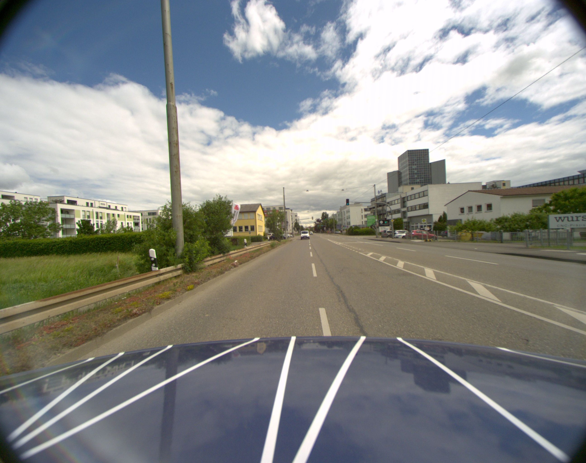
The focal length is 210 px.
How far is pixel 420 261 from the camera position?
10511 millimetres

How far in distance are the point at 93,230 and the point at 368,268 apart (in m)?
75.5

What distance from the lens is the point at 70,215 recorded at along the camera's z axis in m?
57.9

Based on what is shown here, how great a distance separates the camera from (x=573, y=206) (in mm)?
23146

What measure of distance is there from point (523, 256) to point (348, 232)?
55.4 meters

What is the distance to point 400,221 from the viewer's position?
173ft

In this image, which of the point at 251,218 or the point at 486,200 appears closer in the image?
the point at 486,200

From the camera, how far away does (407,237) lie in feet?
92.1

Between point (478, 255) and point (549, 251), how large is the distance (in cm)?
333

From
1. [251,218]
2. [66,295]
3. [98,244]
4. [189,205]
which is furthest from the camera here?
[251,218]

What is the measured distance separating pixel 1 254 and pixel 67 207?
2928 cm

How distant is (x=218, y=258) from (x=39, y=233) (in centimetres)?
5460

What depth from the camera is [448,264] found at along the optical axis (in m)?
9.21

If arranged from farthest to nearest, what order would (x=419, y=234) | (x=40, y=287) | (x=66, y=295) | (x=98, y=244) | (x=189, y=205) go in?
(x=98, y=244), (x=419, y=234), (x=40, y=287), (x=66, y=295), (x=189, y=205)

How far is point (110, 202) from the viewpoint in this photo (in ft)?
239

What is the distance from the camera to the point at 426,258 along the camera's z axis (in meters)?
11.4

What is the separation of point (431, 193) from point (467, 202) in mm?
20930

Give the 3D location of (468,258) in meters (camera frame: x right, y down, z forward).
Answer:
(9.24, 1.31, 10.91)

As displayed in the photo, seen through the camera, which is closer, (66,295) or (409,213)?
(66,295)

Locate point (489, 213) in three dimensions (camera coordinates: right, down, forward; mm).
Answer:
(31468, -3237, 33225)

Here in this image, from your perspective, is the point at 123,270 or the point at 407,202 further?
the point at 407,202

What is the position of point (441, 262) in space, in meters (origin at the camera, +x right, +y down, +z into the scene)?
(7.20, 1.39, 10.08)

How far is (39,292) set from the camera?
873 centimetres
